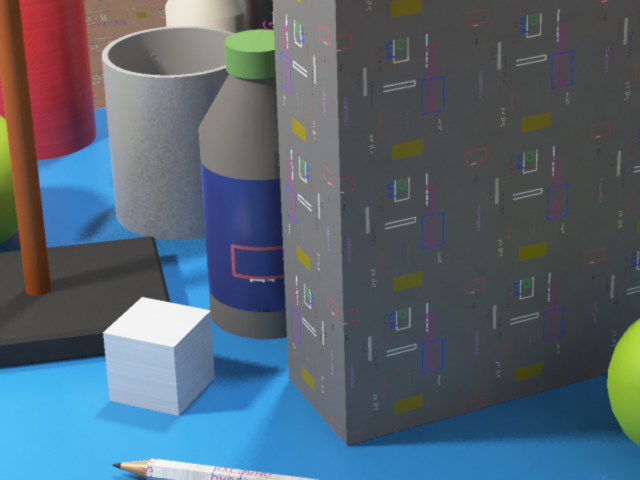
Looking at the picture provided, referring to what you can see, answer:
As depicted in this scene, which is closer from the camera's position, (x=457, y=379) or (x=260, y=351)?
(x=457, y=379)

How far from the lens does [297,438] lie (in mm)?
758

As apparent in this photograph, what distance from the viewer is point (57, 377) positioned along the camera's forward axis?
81.0 cm

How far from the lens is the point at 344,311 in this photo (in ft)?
2.366

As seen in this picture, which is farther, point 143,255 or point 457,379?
point 143,255

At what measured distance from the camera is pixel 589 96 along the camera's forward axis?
73.0 centimetres

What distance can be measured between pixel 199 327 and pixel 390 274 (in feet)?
0.344

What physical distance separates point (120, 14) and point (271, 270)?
3.089 meters

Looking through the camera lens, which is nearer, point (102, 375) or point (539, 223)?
point (539, 223)

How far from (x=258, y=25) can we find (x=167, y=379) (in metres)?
0.270

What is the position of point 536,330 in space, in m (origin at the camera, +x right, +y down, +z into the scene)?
(0.095, 0.040, 0.769)

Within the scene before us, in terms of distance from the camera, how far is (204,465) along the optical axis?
28.55 inches

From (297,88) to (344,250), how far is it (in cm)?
6.9

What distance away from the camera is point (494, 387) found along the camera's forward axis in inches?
30.39

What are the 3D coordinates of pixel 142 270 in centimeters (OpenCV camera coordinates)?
(-8.9, 1.5, 87.2)

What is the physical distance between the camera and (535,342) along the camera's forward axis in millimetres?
771

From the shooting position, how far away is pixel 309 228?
737mm
